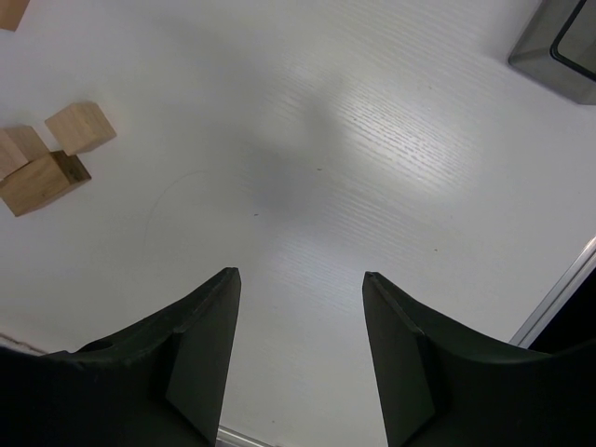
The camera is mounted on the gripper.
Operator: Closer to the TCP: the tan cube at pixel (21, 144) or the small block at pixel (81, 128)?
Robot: the small block
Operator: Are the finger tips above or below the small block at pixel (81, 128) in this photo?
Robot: below
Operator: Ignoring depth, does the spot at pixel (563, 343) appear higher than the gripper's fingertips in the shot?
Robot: no
